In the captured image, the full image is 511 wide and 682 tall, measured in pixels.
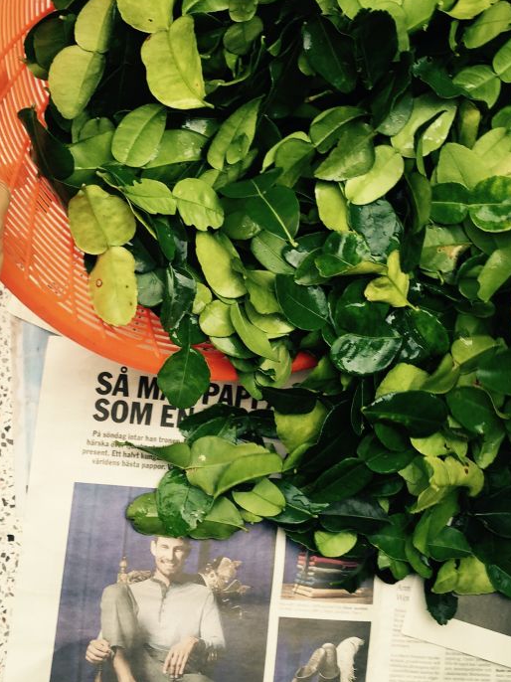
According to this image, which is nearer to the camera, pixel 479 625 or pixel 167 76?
pixel 167 76

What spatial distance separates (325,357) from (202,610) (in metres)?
0.23

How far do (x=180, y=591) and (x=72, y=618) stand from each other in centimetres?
8

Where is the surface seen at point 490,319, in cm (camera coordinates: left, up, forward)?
(-16, 1, 61)

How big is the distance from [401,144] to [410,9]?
8 cm

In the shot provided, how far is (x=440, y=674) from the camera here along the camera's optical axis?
726 mm

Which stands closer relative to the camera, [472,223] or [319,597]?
[472,223]

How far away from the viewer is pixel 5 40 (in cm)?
57

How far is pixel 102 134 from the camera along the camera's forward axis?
56cm

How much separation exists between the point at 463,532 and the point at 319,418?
0.44ft

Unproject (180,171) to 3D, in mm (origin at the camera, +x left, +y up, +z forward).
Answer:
(46, 106, 581)

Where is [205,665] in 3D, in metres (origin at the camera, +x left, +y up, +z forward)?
(0.04, -0.24, 0.71)

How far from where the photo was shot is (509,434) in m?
0.61

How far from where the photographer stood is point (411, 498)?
656 millimetres

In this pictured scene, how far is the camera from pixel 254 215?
22.7 inches

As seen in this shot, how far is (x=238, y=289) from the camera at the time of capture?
593 millimetres

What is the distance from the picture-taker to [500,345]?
595mm

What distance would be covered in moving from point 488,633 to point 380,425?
24 centimetres

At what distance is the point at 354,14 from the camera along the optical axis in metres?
0.55

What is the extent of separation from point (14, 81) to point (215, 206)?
0.53 feet
